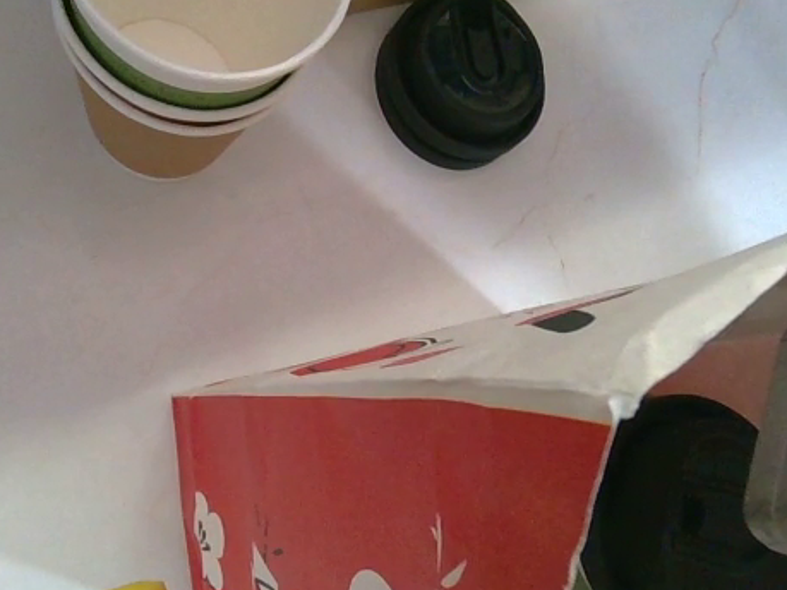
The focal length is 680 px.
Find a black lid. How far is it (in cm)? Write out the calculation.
Location: (458, 60)
Edges: (412, 5), (508, 149)
Apparent span = √((508 - 412)² + (149 - 5)²) = 173 px
Actual span ≈ 8.6 cm
Distance = focal length · actual span / apparent span = 680 · 8.6 / 173 = 33.8 cm
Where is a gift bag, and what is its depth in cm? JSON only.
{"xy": [386, 498], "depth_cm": 8.3}
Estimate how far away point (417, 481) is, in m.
0.07
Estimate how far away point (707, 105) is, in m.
0.42
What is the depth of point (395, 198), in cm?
34.6
